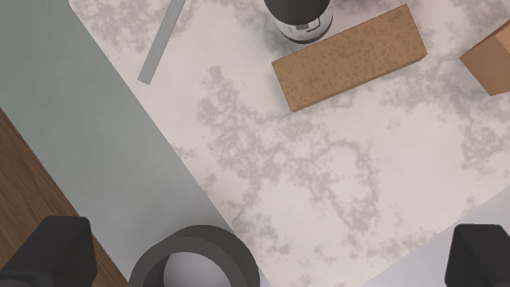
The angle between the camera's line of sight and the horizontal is 80 degrees.
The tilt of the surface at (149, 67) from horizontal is 0 degrees.
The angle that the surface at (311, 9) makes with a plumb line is 26 degrees.
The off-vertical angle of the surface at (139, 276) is 90 degrees.
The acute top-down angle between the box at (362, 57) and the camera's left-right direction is 22 degrees.
